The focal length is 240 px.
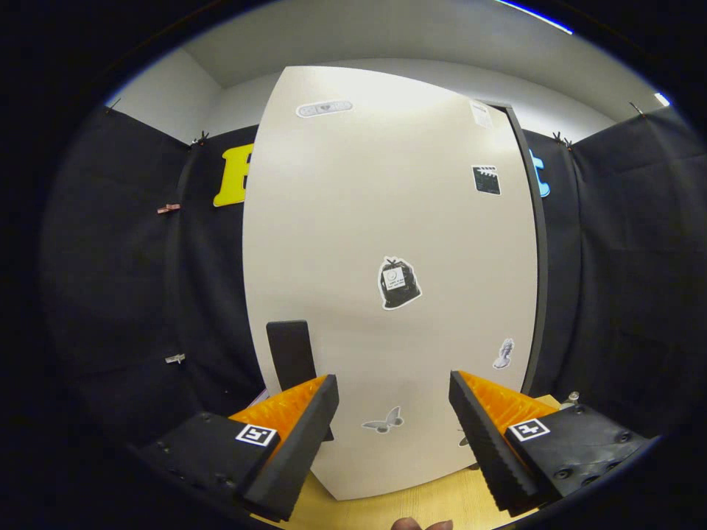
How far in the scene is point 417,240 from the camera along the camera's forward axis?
10.56 inches

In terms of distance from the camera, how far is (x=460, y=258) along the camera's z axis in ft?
0.903

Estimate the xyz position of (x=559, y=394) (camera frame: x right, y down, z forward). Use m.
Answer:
(1.147, 0.864, 0.802)

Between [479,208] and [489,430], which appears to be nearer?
[489,430]

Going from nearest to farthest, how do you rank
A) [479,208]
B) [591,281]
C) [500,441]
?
[500,441]
[479,208]
[591,281]

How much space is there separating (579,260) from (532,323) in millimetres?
1032

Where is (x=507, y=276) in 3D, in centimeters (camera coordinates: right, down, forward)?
(21.2, 1.7, 28.5)

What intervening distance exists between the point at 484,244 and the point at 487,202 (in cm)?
6.9

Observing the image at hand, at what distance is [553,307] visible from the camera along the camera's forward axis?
86.7 centimetres

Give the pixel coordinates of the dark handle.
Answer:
(292, 353)

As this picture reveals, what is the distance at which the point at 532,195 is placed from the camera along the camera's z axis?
0.979 feet

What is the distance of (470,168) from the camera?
282mm

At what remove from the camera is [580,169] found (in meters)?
0.779

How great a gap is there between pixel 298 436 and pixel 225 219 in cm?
101.3

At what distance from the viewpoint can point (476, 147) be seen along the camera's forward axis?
0.287 meters

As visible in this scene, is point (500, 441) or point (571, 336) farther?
point (571, 336)

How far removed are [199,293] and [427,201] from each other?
1008 millimetres

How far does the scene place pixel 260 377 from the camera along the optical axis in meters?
0.876
